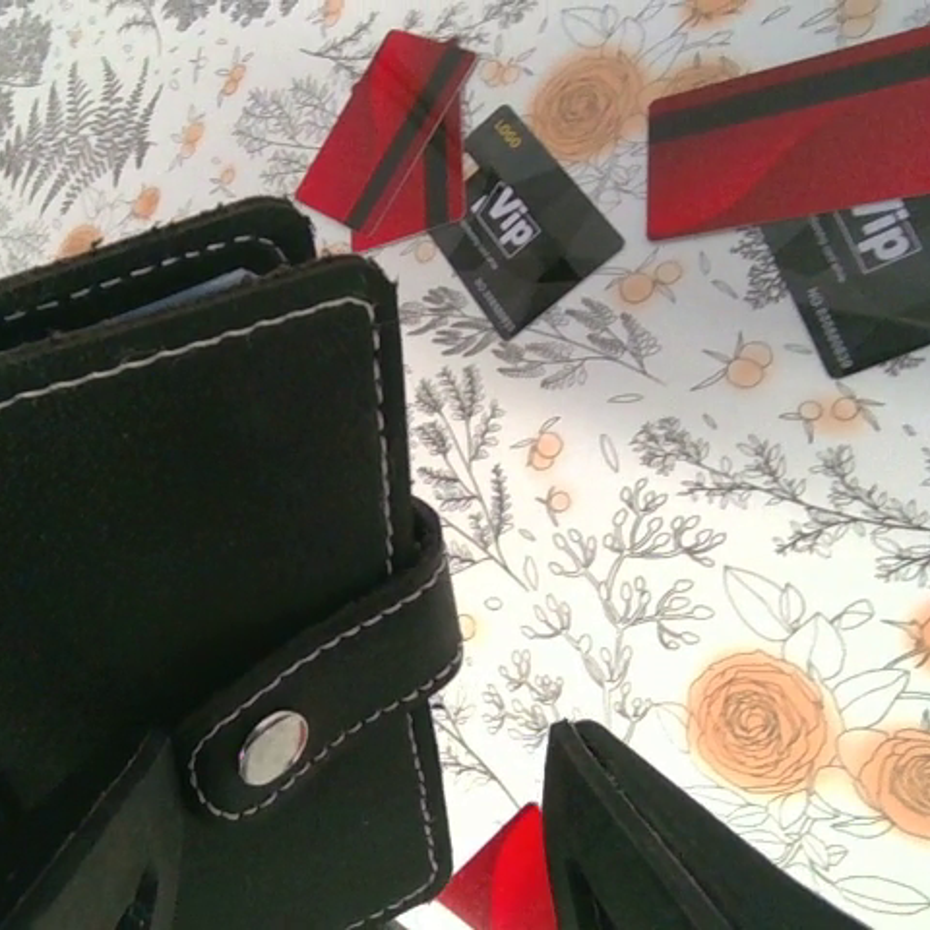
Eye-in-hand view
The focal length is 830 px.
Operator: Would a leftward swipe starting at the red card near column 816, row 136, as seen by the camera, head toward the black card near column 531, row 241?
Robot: Yes.
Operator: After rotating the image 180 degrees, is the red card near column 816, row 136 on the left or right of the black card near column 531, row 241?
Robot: Left.
